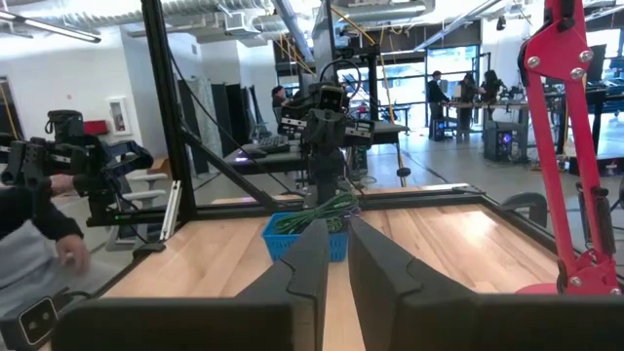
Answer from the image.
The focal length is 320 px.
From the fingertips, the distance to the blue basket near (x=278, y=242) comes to 43 centimetres.
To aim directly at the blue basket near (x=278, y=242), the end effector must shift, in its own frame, down.
